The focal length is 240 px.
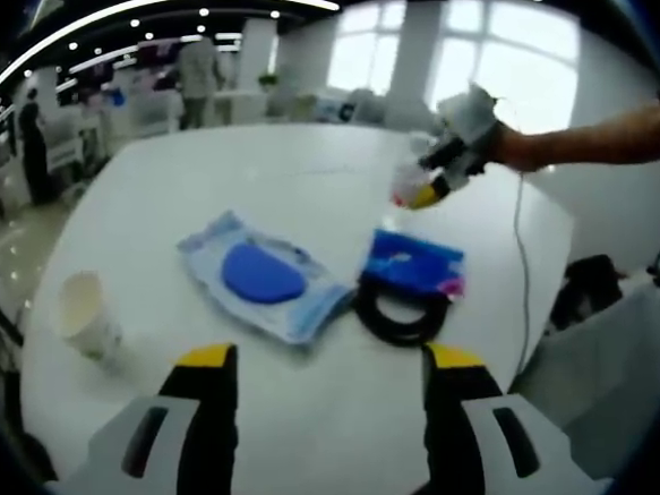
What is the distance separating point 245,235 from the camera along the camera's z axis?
0.308 metres

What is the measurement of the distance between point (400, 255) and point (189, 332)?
253 mm

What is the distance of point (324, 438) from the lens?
0.480 ft

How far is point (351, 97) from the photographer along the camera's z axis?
97.70 inches

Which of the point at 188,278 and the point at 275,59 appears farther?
the point at 275,59

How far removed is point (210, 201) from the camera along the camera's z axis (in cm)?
38.5

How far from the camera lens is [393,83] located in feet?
8.562

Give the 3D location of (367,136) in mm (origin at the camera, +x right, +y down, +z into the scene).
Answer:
(174, -516, 1030)

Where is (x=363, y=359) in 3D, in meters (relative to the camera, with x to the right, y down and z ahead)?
(0.033, 0.107, 0.211)

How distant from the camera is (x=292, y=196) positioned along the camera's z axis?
1.438 feet

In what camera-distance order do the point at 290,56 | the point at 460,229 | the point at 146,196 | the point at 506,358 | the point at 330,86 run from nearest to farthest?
1. the point at 506,358
2. the point at 146,196
3. the point at 460,229
4. the point at 330,86
5. the point at 290,56

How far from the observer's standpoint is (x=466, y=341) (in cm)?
23.9

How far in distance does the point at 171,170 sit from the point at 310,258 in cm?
44.8

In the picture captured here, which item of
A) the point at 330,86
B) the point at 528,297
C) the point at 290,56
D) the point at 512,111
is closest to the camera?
the point at 528,297

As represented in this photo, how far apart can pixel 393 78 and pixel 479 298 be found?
10.921 feet

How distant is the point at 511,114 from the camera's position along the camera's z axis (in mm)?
1575

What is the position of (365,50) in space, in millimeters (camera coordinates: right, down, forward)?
(558, -3085, 2814)

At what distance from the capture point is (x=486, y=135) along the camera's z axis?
0.235m

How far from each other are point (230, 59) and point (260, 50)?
863mm

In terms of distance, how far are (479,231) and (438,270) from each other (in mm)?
286

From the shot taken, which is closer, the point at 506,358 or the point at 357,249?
the point at 506,358

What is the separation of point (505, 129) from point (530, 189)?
149.0 centimetres

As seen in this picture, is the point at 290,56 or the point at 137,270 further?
the point at 290,56
